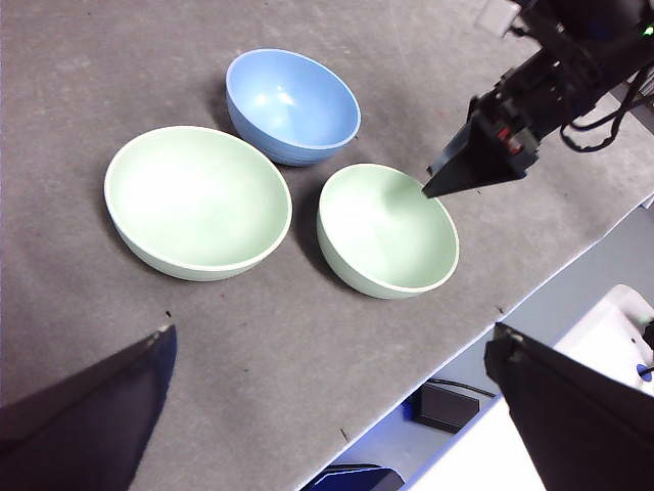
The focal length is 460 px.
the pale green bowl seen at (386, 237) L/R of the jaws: right
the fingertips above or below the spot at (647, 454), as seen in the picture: above
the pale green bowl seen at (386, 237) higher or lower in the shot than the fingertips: higher
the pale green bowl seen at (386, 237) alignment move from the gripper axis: 2.1 inches right / 3.4 inches down
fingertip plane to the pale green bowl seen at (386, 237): 13.2 inches
